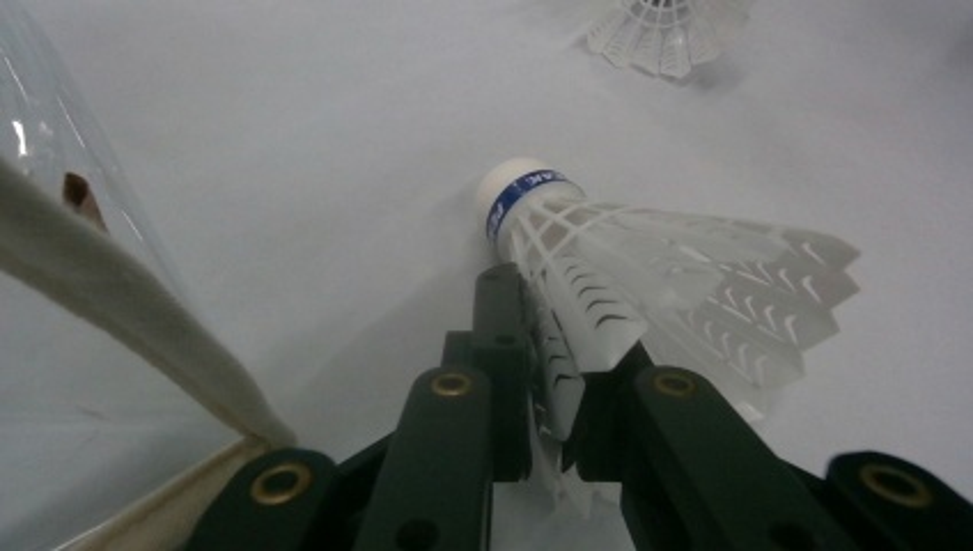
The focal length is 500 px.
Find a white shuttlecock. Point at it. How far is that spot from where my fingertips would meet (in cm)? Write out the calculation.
Where the fingertips would meet: at (529, 308), depth ≈ 11.4 cm
White shuttlecock: at (657, 35), depth ≈ 21.3 cm
Ahead = object depth - fingertip depth = 21.3 - 11.4 = 9.9 cm
Right of the fingertips ≈ 6.4 cm
Down from the fingertips ≈ -11.1 cm
Total distance = √(ahead² + right² + down²) = √(9.9² + 6.4² + (-11.1)²) = 16.2 cm
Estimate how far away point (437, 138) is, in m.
0.161
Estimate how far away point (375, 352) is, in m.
0.118
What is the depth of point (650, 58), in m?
0.203
